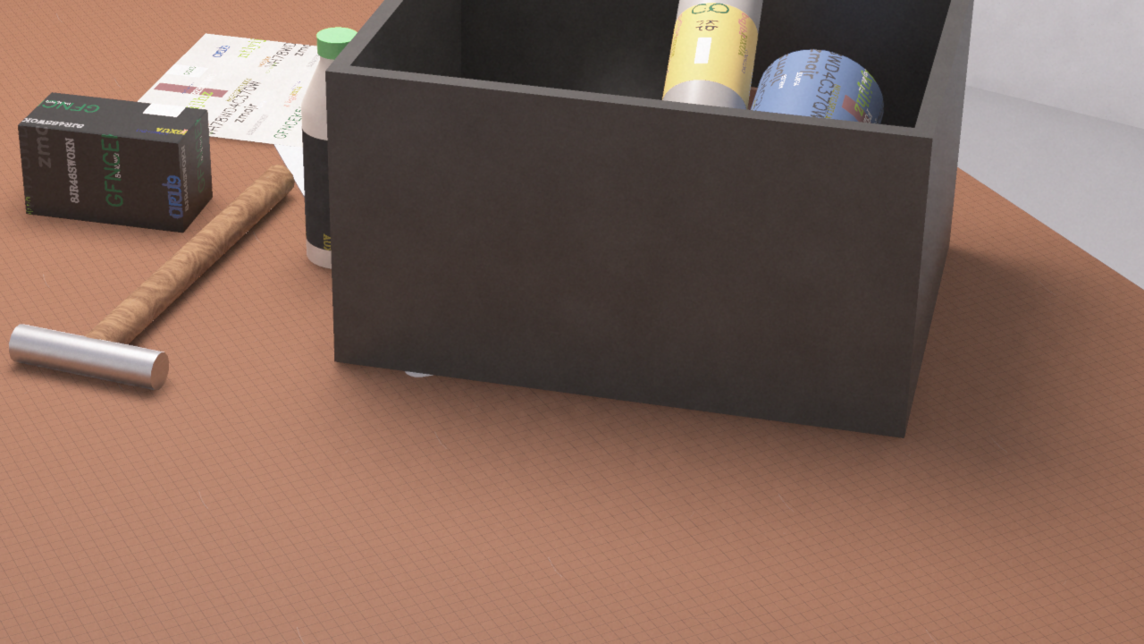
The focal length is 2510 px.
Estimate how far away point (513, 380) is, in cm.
173.0
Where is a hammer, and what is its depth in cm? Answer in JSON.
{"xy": [149, 300], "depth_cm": 178.9}
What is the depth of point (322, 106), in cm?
182.2
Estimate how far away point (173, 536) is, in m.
1.564
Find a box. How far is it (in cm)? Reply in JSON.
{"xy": [116, 162], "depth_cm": 191.6}
